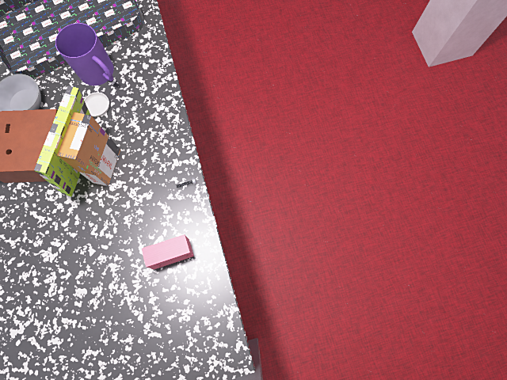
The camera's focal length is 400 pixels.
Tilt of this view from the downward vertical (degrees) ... 17 deg
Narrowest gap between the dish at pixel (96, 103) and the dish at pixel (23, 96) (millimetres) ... 95 millimeters
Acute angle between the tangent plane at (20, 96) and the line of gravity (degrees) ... 89 deg
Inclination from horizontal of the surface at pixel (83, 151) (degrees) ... 90 deg
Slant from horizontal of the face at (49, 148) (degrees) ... 13 deg
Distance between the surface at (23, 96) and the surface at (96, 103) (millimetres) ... 178 millimeters
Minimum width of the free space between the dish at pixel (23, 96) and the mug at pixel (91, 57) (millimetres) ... 86 millimeters
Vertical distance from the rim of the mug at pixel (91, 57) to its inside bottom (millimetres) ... 108 millimeters
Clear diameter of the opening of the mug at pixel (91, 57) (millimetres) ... 87 millimeters
